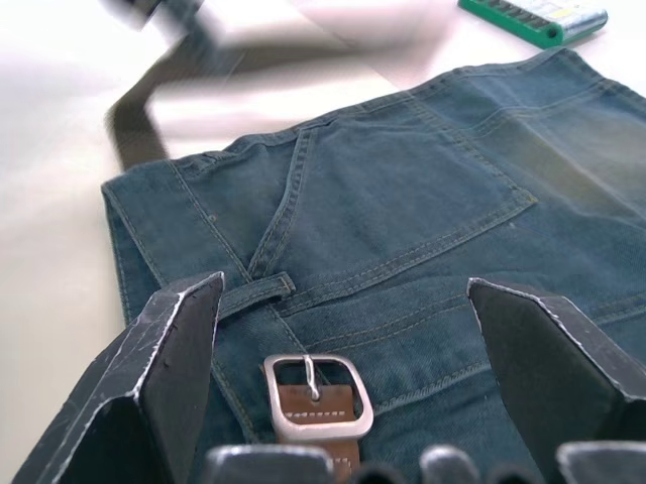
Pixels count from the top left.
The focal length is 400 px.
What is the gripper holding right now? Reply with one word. Nothing
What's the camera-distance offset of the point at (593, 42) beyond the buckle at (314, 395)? 29.4cm
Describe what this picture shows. A pair of blue denim jeans lies on a pale surface in front of two black gripper fingers, with a brown belt and metal buckle, a blurry strap behind and a green object at the top right.
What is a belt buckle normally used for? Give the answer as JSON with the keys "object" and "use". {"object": "belt buckle", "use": "fastening the ends of a belt together"}
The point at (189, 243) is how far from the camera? 21.9cm
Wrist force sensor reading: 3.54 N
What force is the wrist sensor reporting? 3.54 N
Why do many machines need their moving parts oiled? Oil reduces friction and wear between parts that rub against each other.
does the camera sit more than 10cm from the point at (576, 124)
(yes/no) yes
